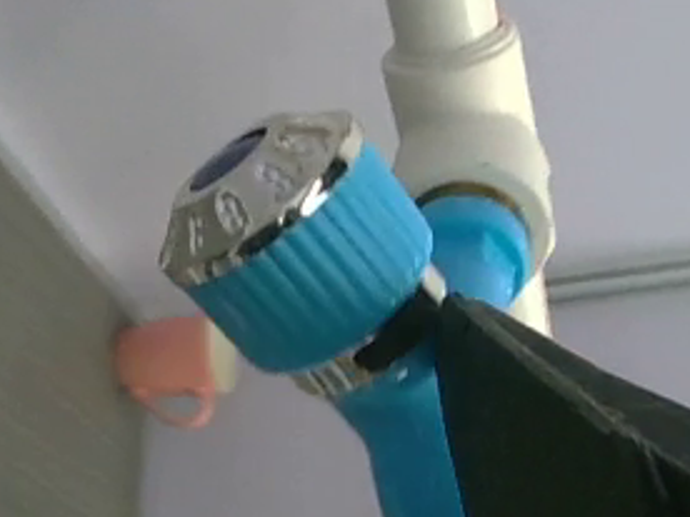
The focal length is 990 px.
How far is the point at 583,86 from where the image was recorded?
803mm

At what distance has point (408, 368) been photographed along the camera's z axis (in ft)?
0.505

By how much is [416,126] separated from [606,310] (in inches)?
32.71

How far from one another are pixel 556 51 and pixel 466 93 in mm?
561

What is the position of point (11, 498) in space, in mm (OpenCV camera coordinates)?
(-251, 182, 723)

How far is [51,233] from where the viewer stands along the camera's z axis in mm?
857

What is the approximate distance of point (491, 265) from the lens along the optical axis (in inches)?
8.19

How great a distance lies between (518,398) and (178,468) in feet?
3.177

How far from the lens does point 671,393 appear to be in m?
0.978

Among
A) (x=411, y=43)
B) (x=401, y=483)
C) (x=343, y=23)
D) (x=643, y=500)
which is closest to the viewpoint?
(x=643, y=500)

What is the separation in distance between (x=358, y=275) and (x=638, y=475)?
0.061m

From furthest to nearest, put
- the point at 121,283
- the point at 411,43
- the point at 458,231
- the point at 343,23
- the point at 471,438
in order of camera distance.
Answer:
the point at 121,283
the point at 343,23
the point at 411,43
the point at 458,231
the point at 471,438

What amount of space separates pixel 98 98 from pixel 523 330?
2.279 ft

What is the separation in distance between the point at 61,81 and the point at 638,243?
57.4cm

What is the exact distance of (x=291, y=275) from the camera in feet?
0.465

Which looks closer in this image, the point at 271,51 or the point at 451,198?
the point at 451,198

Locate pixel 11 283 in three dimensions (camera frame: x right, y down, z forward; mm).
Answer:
(-270, 21, 769)

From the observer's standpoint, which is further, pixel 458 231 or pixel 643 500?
pixel 458 231

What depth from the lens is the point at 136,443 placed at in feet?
3.212

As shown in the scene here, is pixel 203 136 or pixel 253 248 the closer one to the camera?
pixel 253 248

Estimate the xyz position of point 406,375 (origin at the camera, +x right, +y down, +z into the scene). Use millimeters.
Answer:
(9, 18, 155)

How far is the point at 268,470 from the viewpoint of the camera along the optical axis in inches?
40.28

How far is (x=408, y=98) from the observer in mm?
241
